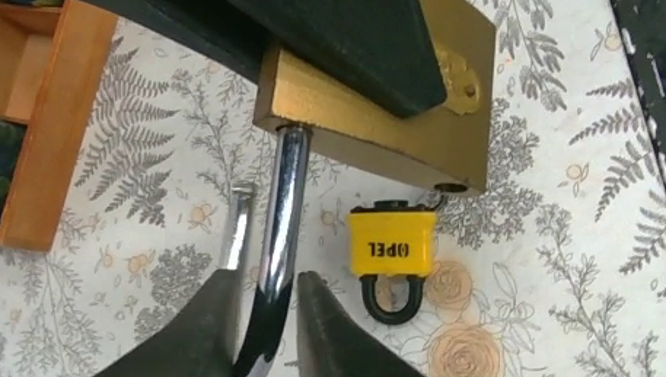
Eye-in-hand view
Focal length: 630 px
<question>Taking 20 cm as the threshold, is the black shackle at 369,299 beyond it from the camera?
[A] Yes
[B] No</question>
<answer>A</answer>
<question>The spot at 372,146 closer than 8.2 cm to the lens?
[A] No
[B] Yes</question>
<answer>A</answer>
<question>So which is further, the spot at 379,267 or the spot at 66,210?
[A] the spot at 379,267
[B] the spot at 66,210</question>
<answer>B</answer>
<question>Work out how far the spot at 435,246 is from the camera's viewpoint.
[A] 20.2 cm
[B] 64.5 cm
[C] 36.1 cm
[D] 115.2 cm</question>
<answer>C</answer>
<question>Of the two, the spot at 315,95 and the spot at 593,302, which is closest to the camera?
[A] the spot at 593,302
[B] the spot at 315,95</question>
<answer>B</answer>
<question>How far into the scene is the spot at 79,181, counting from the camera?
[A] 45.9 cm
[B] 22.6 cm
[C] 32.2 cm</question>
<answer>A</answer>
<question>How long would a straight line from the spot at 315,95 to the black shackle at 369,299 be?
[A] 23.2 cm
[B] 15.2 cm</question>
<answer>A</answer>
